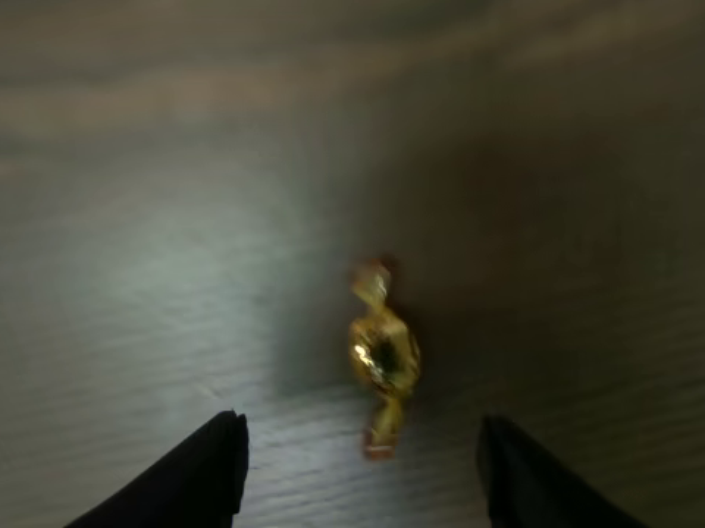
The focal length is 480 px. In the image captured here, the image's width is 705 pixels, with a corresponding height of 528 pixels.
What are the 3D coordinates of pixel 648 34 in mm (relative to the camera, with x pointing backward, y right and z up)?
(-157, 99, 77)

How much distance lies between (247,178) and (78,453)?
0.110m

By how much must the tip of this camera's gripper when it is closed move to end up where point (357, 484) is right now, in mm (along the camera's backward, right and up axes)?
(-65, -2, -45)

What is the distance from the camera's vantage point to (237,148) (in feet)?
0.526

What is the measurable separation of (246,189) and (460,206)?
0.072 meters

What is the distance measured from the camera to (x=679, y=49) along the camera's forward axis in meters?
0.157

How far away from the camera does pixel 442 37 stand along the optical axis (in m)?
0.158

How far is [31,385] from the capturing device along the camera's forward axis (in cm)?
16.4

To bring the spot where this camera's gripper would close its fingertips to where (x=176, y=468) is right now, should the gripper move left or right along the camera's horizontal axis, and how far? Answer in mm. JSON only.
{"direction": "left", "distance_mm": 29}

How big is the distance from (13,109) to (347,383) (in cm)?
14.2

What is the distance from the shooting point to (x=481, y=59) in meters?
0.158

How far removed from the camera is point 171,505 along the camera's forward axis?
0.204 ft

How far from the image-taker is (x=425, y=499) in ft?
0.539

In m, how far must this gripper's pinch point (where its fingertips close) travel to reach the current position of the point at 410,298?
0.067

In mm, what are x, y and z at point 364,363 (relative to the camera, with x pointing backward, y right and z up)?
(-148, 4, -31)

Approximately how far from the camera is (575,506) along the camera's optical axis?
0.200ft

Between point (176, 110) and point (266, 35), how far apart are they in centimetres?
3.8

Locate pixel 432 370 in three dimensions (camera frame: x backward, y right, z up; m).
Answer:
(-0.162, 0.027, -0.036)

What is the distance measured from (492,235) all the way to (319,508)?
11.1 centimetres

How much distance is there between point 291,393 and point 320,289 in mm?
37

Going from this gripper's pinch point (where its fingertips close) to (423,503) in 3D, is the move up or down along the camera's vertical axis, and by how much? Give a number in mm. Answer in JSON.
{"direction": "down", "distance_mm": 52}

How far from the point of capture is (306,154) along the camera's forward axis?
0.525 feet
